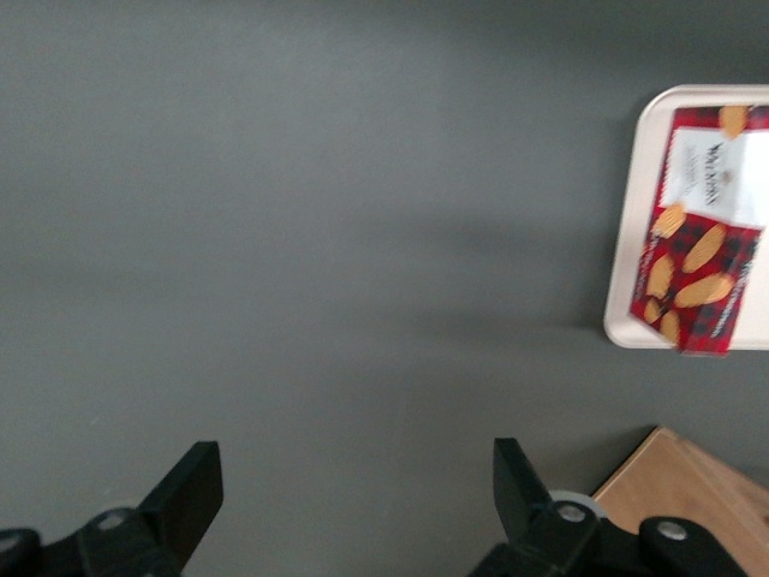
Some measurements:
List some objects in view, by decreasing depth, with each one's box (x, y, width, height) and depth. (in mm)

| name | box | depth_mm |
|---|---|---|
| white tray | [604, 85, 165, 265] | 513 |
| red cookie package | [631, 106, 138, 249] | 404 |

